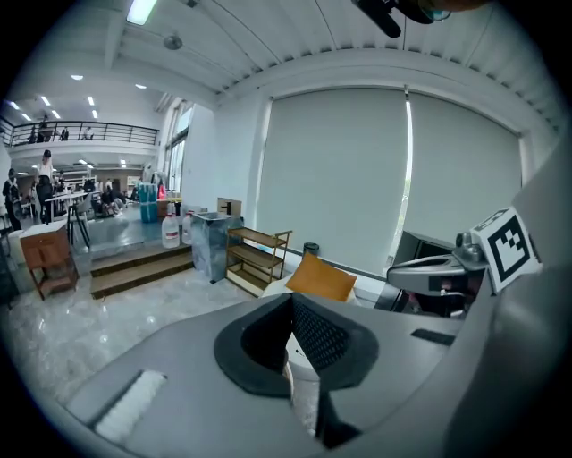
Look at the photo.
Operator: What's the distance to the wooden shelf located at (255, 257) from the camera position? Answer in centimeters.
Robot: About 141.8 centimeters.
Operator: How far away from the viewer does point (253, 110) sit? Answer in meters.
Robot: Maybe 1.444 meters.
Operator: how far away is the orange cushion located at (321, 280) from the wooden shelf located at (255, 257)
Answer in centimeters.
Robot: It comes to 72.5 centimeters.
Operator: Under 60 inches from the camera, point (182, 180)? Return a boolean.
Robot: False
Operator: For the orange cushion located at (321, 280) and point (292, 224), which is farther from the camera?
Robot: I think point (292, 224).
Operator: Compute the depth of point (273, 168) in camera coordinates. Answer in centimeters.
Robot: About 166.7 centimeters.
